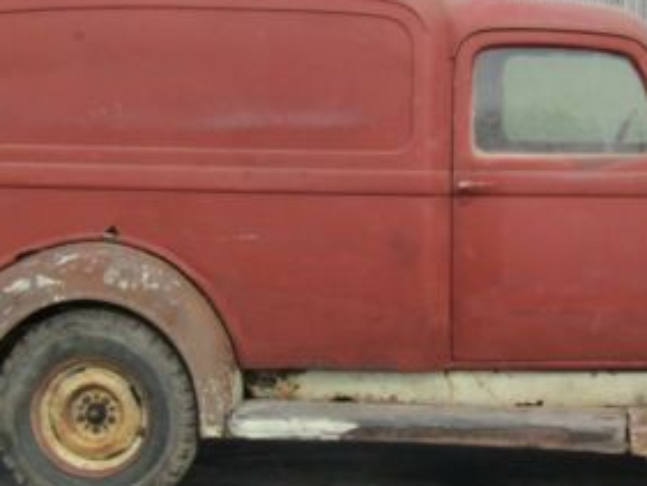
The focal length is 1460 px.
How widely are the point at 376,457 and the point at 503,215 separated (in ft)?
4.94

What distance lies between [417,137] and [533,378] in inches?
40.7

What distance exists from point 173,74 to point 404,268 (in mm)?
1124

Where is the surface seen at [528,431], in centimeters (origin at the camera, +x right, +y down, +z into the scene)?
(75, 69, 532)

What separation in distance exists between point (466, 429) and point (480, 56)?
1.40 meters

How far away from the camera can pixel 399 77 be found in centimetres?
547

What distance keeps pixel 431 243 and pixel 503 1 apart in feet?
3.27

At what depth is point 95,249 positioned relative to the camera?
5564mm

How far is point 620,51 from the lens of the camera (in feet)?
18.2

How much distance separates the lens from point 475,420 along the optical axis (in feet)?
17.8

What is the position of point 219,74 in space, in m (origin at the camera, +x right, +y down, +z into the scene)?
(-0.38, -0.63, 5.54)

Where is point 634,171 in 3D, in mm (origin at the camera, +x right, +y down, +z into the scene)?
(1173, -271, 5445)

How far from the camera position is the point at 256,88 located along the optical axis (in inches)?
218

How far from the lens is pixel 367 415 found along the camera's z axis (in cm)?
550

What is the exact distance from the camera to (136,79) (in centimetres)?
558

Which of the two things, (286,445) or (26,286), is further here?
(286,445)

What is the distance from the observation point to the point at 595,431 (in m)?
5.27

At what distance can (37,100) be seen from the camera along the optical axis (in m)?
5.63

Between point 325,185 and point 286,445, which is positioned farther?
point 286,445

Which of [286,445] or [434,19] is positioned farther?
[286,445]

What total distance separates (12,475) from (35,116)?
4.99ft
